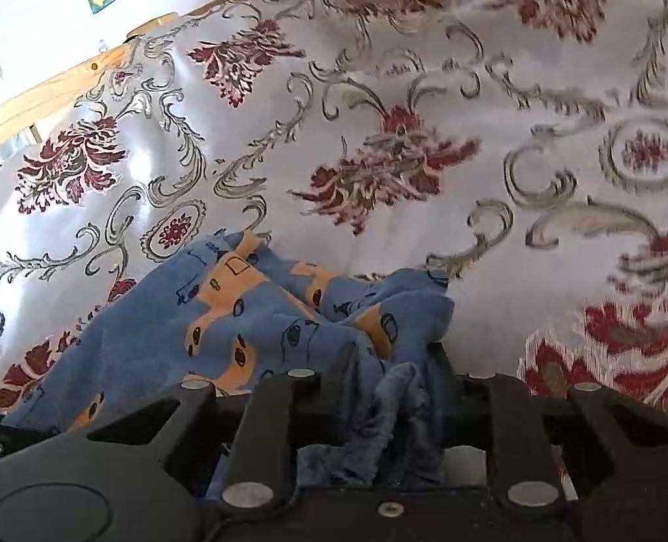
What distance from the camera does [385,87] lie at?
17.29 inches

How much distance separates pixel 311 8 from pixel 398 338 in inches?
23.05

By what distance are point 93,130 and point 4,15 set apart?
94.0 centimetres

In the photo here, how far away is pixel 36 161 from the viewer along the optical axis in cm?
50.1

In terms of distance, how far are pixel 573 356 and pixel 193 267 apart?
18.2cm

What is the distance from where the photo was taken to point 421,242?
0.276 metres

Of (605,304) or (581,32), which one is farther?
(581,32)

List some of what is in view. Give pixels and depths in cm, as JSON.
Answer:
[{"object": "pants", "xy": [257, 316], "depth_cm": 19.1}]

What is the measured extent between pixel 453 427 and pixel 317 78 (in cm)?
45.4

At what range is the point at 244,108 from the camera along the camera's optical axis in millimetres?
518

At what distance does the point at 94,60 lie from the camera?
733 millimetres

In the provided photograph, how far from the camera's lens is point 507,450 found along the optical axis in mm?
66

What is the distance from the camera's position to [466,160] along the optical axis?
0.328m

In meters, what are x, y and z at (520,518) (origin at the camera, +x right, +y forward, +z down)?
(0.022, 0.051, 0.031)

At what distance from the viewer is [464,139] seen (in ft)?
1.204

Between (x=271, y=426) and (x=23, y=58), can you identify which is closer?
(x=271, y=426)

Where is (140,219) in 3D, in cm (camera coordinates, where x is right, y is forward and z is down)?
(-18.6, 43.5, -4.6)

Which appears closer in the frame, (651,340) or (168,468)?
(168,468)
